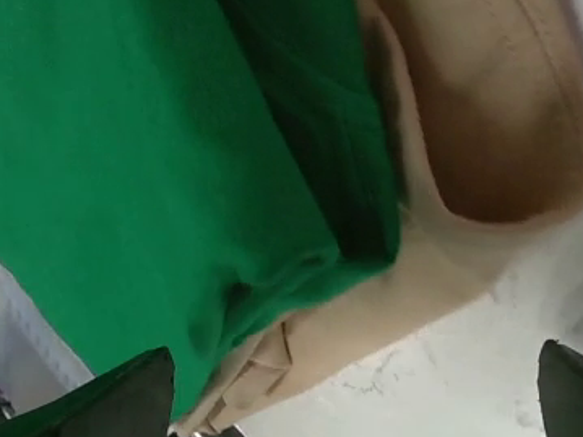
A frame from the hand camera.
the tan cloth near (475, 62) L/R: right
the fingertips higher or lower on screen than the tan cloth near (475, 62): lower
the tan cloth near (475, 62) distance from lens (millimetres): 130
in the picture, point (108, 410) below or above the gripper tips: below
